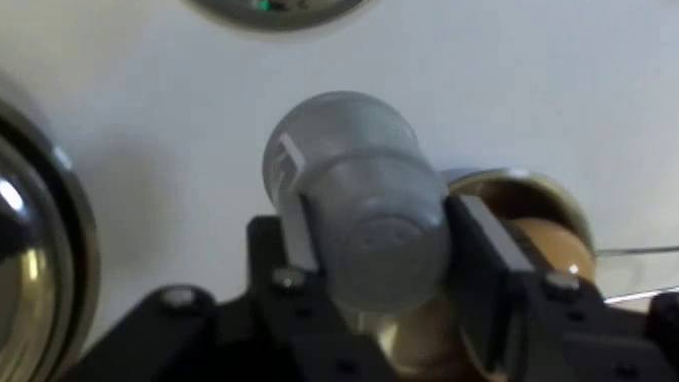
**How far back from the lens is the grey bottle at 353,169, in centimetres? Digits only.**
16.3

**How distant is the spot at 622,148 from the grey bottle at 353,169, in centimetres? Digits only.**
18.2

**How far into the scene is the spot at 142,171, counting from the camera, in centimetres? Digits only.**
23.5

**What is the Euclidean distance between the spot at 142,171 and the spot at 471,68, in centimetres? Digits only.**
12.2

